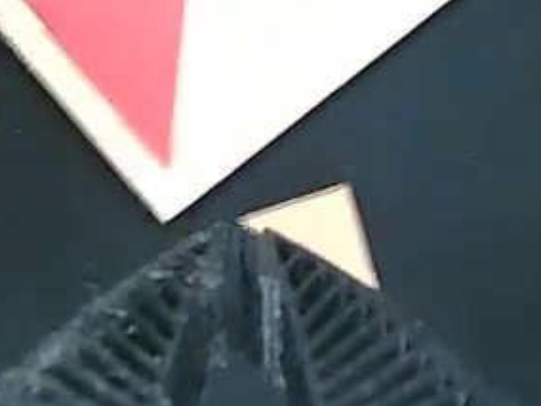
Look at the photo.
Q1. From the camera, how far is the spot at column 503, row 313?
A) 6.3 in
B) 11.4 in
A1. B

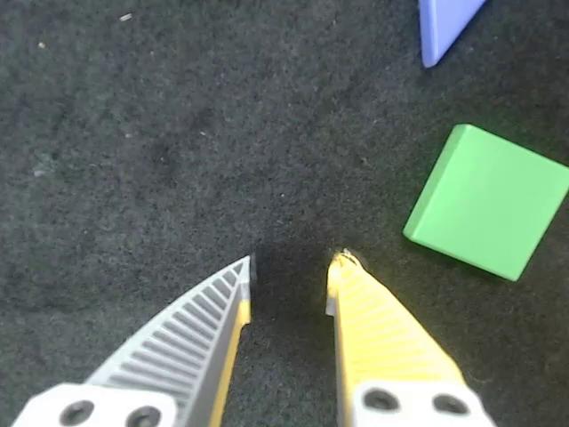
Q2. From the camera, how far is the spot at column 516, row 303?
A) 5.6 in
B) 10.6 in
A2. A

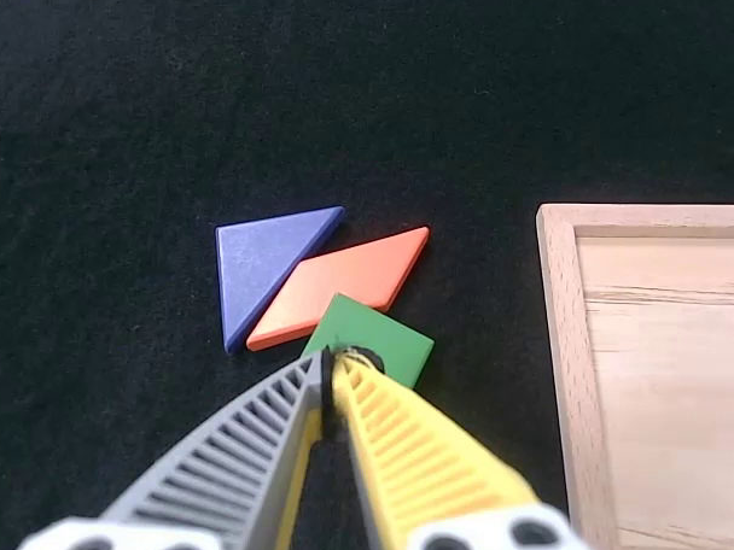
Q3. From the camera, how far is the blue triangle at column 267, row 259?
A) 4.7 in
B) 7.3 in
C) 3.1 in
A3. B

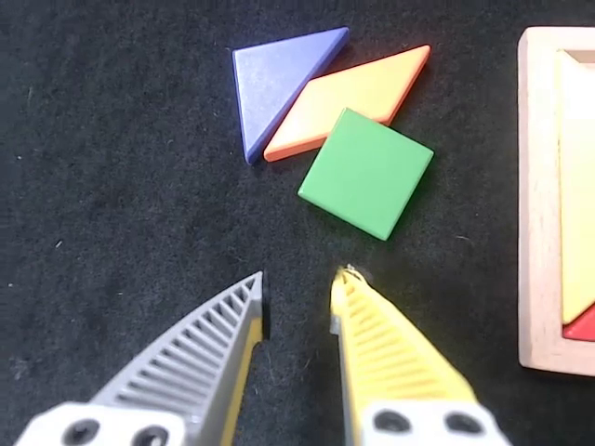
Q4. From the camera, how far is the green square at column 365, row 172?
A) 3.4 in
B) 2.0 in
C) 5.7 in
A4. C

